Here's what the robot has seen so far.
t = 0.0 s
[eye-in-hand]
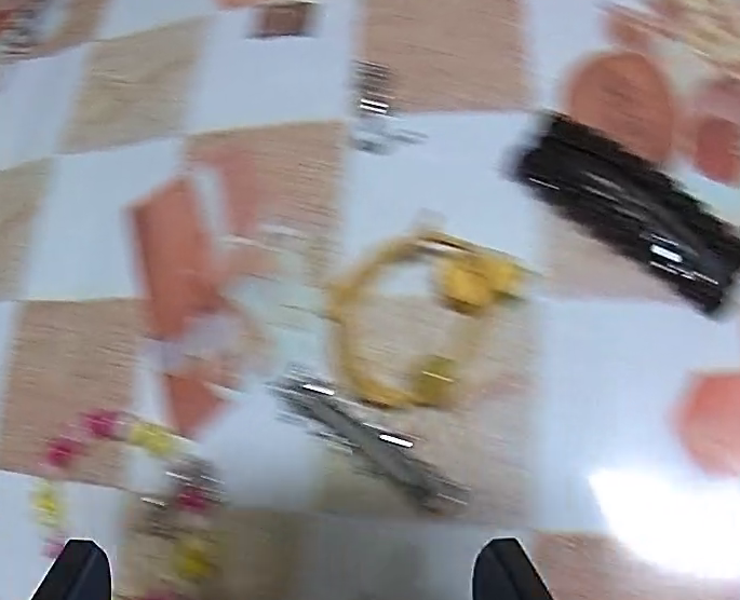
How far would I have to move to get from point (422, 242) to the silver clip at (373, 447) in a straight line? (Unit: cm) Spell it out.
seven centimetres
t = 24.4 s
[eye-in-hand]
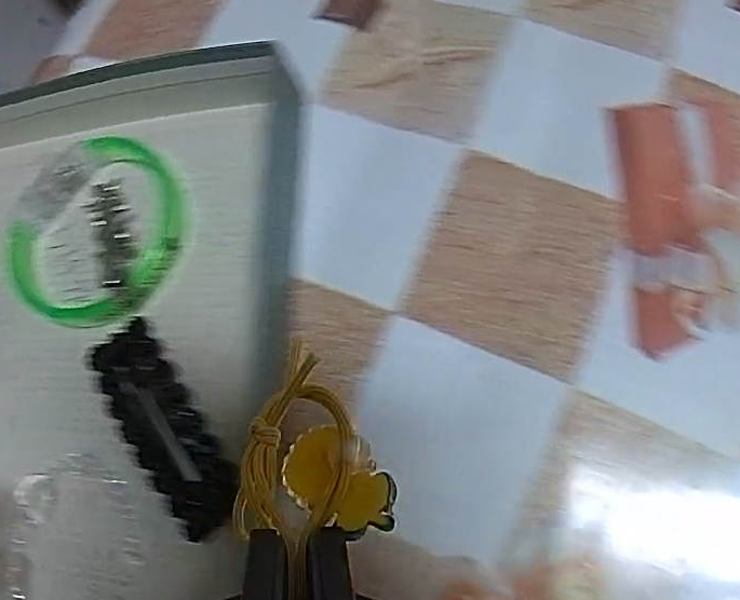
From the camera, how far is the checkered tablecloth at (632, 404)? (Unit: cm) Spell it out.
twenty centimetres
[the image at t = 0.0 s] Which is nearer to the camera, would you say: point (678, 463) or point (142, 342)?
point (678, 463)
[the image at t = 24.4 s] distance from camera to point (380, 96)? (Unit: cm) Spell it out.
twenty-five centimetres
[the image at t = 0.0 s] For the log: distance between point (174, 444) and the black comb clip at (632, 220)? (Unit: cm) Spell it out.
sixteen centimetres
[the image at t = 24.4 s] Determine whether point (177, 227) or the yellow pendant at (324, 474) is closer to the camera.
the yellow pendant at (324, 474)
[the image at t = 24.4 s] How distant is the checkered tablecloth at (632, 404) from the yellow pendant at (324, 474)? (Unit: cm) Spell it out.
twelve centimetres
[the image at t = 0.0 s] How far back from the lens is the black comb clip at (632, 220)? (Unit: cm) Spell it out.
nineteen centimetres
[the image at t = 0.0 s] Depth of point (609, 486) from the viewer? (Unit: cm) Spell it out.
seventeen centimetres
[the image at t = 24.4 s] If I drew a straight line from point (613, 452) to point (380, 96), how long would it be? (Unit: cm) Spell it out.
fifteen centimetres
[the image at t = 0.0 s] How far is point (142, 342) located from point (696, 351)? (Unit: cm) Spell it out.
eighteen centimetres
